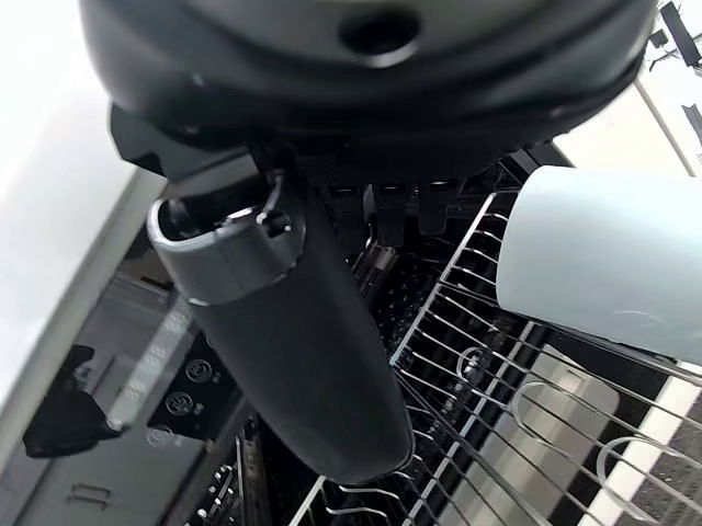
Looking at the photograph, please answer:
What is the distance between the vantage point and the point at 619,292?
0.13m

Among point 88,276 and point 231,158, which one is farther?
point 88,276

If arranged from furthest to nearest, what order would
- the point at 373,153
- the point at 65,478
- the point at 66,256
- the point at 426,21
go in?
1. the point at 65,478
2. the point at 66,256
3. the point at 373,153
4. the point at 426,21

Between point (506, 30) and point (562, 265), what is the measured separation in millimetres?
127

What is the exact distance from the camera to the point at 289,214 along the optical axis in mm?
65

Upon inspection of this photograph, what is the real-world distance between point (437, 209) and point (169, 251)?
0.09m

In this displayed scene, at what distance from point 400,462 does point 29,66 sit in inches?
8.62

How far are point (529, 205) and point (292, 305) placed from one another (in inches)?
5.08

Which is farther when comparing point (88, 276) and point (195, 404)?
point (195, 404)

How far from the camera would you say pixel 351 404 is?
0.08 meters

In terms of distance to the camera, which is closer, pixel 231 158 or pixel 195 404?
pixel 231 158

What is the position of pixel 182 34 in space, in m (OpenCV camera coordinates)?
(-0.022, -0.032, 0.044)

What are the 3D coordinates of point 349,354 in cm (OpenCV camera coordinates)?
(0.0, 1.9, 7.9)

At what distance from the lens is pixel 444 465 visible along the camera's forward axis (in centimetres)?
30.4

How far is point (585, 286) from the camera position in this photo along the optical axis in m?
0.14

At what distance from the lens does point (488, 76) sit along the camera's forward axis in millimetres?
48

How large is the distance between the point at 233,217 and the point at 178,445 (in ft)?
0.73

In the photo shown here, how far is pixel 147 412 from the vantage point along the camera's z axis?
0.21 metres

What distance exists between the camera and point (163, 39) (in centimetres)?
4.5

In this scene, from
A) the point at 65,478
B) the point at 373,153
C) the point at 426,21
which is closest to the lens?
the point at 426,21

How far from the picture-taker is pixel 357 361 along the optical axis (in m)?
0.08

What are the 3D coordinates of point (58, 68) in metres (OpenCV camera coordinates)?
(-0.129, -0.092, 0.146)
